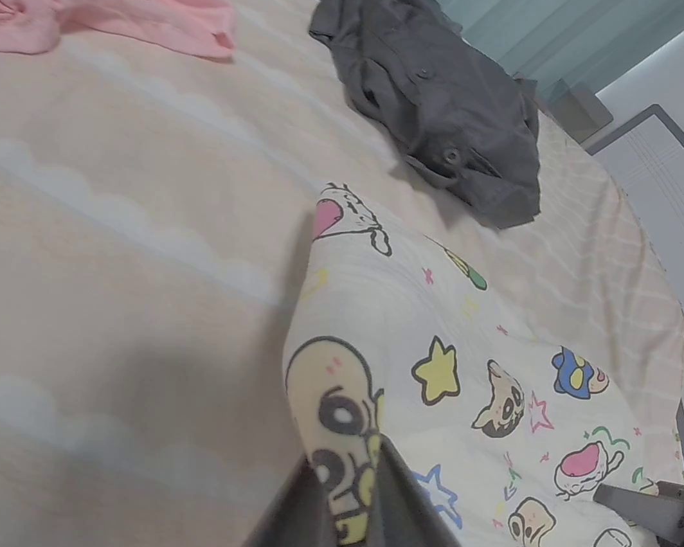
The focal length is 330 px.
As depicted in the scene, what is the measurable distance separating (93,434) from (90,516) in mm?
25

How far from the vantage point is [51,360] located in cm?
8.3

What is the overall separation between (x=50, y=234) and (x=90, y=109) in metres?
0.07

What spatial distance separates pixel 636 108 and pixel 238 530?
1.83 metres

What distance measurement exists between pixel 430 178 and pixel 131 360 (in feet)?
0.76

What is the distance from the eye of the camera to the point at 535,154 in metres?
0.26

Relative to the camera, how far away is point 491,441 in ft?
0.40

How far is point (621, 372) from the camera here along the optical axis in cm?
40.3

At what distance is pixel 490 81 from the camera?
0.768 ft

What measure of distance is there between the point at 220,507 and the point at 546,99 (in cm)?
199.2

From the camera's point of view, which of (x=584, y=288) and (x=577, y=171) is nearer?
(x=584, y=288)

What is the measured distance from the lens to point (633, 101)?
3.510ft

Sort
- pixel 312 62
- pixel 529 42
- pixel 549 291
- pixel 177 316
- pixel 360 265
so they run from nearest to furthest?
1. pixel 360 265
2. pixel 177 316
3. pixel 312 62
4. pixel 549 291
5. pixel 529 42

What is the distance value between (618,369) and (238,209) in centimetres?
54.7

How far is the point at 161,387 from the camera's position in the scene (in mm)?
101

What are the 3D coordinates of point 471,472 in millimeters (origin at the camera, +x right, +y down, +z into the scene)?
(49, 76, 110)

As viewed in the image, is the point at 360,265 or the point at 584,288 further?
the point at 584,288

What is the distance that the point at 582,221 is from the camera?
61.4cm

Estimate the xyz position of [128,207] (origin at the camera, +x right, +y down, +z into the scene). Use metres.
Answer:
(-0.086, -0.026, 0.119)

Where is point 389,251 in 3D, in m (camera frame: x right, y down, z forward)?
(0.015, -0.007, 0.105)

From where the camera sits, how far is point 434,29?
0.798 feet

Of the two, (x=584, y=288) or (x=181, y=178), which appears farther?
(x=584, y=288)

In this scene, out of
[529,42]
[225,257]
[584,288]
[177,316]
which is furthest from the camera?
[529,42]
